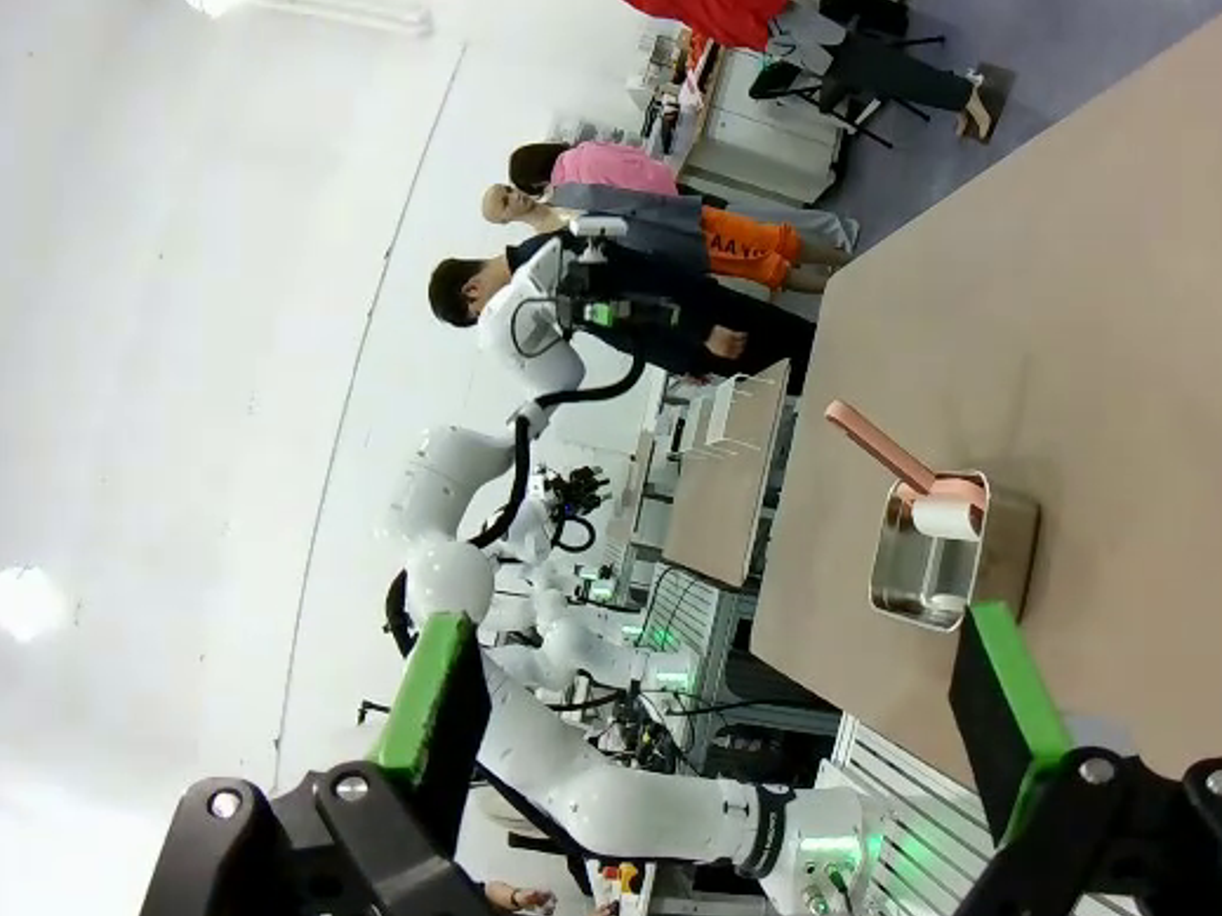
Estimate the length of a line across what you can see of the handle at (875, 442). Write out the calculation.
Physical size: about 10.8 cm
Endpoints: (829, 404), (931, 488)
Size in the image = sqrt((931 - 829)^2 + (488 - 404)^2) = 132 px
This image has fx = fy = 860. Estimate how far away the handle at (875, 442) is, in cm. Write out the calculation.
Depth = focal length * physical size / size in the image = 860 * 10.8 / 132 = 70.4 cm
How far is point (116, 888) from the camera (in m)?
3.974
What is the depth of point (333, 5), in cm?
482.1
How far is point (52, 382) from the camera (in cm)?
422.5
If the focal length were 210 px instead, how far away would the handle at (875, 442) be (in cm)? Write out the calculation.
Depth = focal length * physical size / size in the image = 210 * 10.8 / 132 = 17.2 cm
